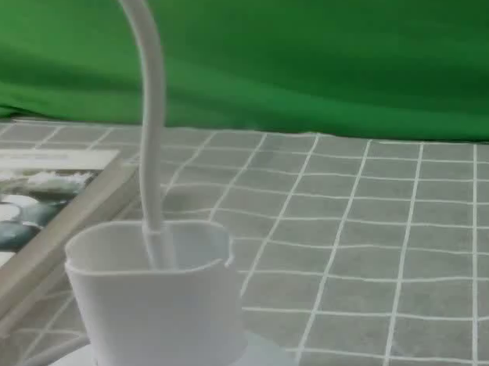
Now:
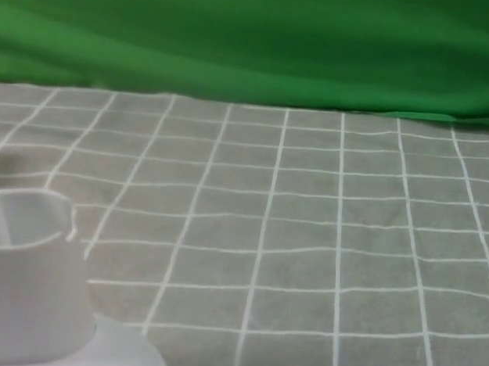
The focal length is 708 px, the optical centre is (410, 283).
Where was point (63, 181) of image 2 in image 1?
[223, 216]
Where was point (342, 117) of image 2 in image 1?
[474, 148]
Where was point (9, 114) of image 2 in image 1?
[175, 155]
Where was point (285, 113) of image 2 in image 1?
[420, 146]
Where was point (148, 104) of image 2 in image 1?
[295, 143]
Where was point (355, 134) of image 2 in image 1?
[488, 164]
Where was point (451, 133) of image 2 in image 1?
out of view
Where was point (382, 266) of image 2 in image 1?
out of view
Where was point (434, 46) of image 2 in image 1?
out of view
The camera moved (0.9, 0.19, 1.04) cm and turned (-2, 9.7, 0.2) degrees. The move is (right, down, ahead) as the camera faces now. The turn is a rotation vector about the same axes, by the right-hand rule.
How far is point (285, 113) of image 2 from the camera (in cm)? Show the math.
Same point in image 1: (420, 146)
Lens distortion: small
Without the rotation = (420, 146) rotated by (2, -9.7, -0.2) degrees = (298, 118)
Disparity in x = 298 - 285 = 13 px
Pixels from centre = 298 - 410 = -112 px
Depth = (focal length · move right - pixels from centre · move ahead) / disparity = (708 · 0.9 - (-112) · 1.04) / 13 = (637.2 - (-116.48)) / 13 = 753.68 / 13 = 58.0 cm
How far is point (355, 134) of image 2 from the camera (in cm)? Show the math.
Same point in image 1: (488, 164)
Lens distortion: small
Without the rotation = (488, 164) rotated by (2, -9.7, -0.2) degrees = (367, 139)
Disparity in x = 367 - 355 = 12 px
Pixels from centre = 367 - 410 = -43 px
Depth = (focal length · move right - pixels from centre · move ahead) / disparity = (708 · 0.9 - (-43) · 1.04) / 12 = (637.2 - (-44.72)) / 12 = 681.92 / 12 = 56.8 cm
